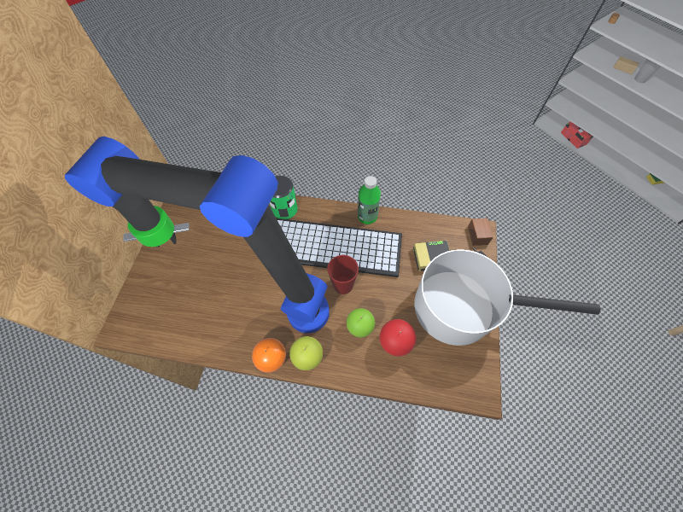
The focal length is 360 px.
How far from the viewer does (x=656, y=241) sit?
1779mm

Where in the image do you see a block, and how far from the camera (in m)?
(480, 231), 0.963 m

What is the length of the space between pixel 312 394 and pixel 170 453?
0.57m

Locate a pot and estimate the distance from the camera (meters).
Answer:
(473, 298), 0.914 meters

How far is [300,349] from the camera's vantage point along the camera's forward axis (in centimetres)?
79.5

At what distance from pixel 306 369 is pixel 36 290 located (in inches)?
21.75

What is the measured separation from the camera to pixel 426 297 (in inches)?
36.09

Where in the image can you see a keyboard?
[344, 241]

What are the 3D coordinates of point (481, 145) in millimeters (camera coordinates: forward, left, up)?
(2085, -805, 634)

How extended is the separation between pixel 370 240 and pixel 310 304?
296mm

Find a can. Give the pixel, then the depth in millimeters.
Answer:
[284, 199], 952 millimeters

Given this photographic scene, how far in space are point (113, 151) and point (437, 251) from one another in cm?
73.3

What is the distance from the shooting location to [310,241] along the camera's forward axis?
985 mm

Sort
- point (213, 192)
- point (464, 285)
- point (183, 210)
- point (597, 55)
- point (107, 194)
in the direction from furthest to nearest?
point (597, 55), point (183, 210), point (464, 285), point (107, 194), point (213, 192)

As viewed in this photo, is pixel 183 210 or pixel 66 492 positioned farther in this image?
pixel 66 492

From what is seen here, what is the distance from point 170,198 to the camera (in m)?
0.54

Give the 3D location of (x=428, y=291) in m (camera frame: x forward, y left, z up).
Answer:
(0.924, -0.220, -0.090)

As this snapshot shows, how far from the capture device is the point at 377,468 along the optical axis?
4.413ft

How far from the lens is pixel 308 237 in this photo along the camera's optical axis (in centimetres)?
98.8

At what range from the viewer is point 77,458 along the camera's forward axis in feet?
4.50

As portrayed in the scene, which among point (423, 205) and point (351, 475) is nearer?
point (351, 475)
